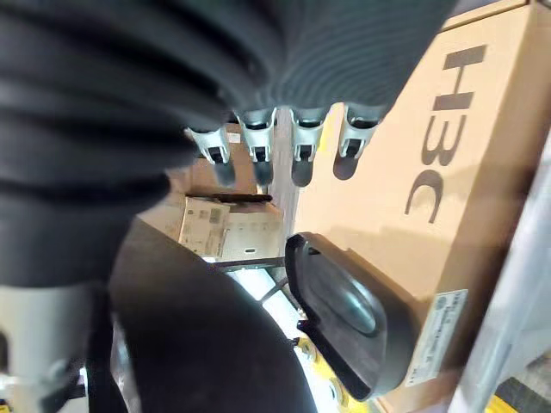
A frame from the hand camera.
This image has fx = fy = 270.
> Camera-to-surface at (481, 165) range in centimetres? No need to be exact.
Approx. 27 centimetres.
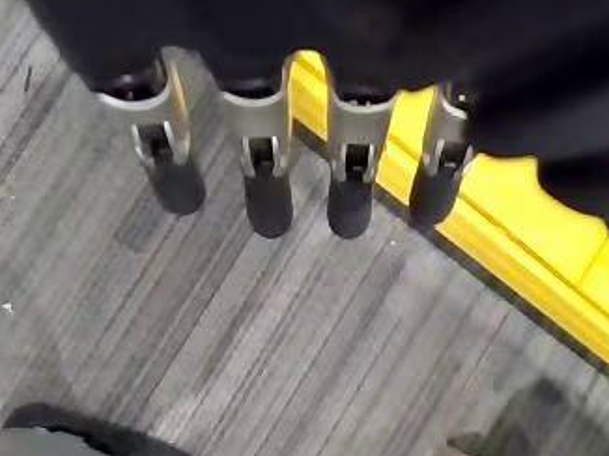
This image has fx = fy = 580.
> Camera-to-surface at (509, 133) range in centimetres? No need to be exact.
Approx. 8 centimetres.
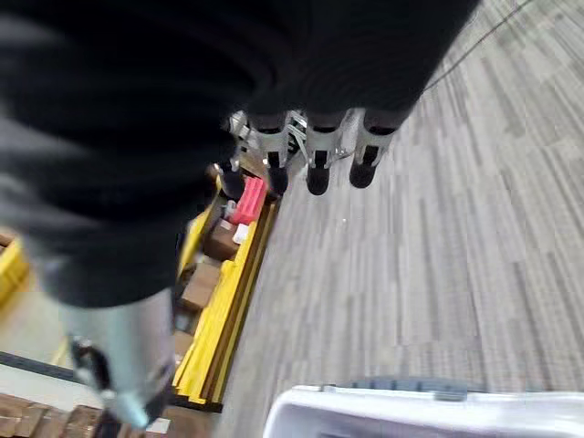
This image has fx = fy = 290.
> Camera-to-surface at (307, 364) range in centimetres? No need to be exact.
Approx. 125 centimetres.
